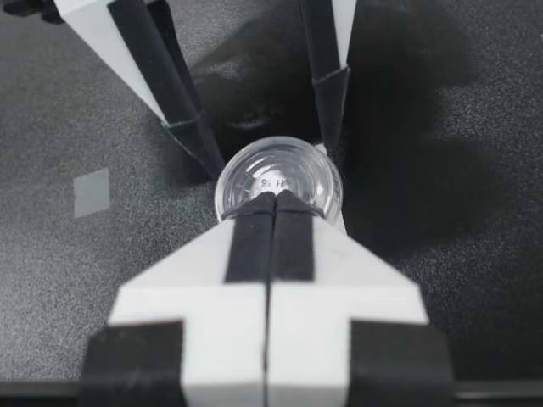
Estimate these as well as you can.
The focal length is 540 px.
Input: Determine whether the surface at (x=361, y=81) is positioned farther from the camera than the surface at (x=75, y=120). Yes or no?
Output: No
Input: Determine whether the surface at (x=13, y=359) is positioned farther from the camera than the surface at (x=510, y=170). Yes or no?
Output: Yes
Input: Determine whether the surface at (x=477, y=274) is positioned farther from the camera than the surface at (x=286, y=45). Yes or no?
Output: No
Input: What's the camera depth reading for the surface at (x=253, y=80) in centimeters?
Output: 25.3 cm
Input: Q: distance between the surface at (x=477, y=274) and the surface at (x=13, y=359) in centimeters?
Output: 19.7 cm
